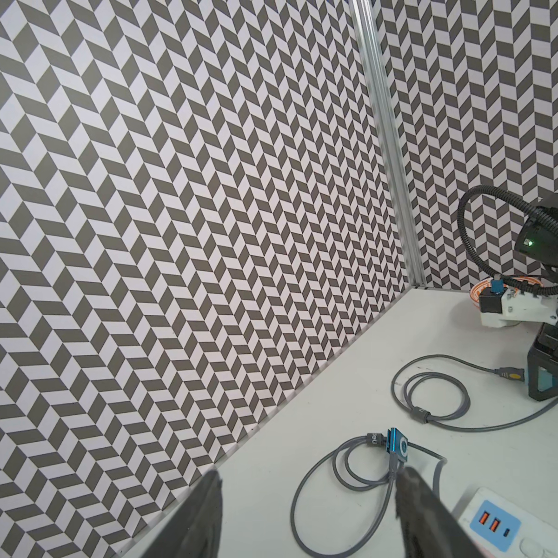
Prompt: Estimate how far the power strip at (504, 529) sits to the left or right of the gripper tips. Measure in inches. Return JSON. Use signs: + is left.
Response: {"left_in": -8.1}

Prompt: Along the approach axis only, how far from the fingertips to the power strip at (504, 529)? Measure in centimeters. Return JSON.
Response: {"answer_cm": 11.8}

